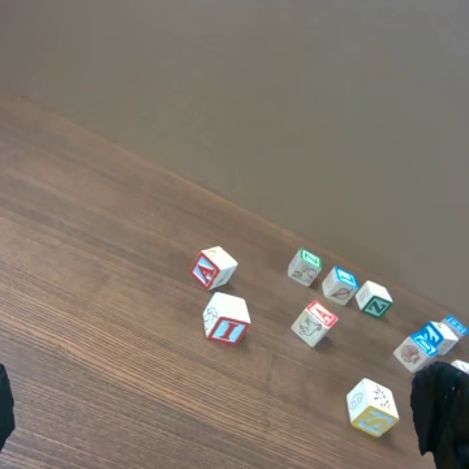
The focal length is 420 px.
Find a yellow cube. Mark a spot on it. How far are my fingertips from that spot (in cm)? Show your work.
Where the fingertips would meet: pixel (216, 385), depth ≈ 9.5 cm
Yellow cube: pixel (373, 407), depth ≈ 34.4 cm
Ahead = object depth − fingertip depth = 34.4 − 9.5 = 24.9 cm
Right of the fingertips ≈ 12.6 cm
Down from the fingertips ≈ 10.6 cm
Straight-line distance = √(ahead² + right² + down²) = √(24.9² + 12.6² + 10.6²) = 29.9 cm
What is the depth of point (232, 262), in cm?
42.8
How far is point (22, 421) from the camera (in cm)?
23.8
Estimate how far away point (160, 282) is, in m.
0.399
